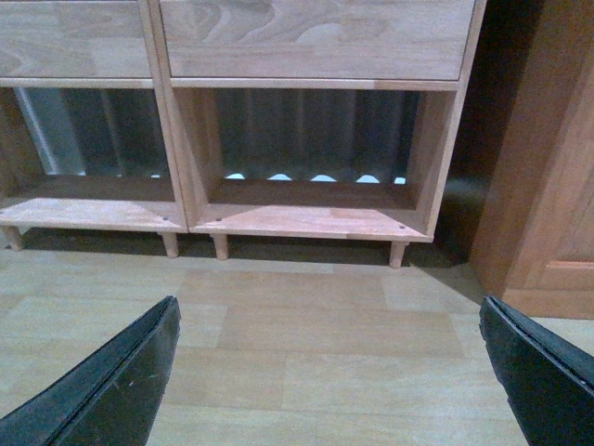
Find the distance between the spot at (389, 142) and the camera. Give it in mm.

About 1072 mm

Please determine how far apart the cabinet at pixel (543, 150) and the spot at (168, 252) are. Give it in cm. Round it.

About 90 cm

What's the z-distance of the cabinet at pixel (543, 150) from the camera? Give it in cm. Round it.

About 68 cm

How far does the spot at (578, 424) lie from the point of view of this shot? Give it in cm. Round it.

About 7 cm

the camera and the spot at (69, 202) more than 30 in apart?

Yes

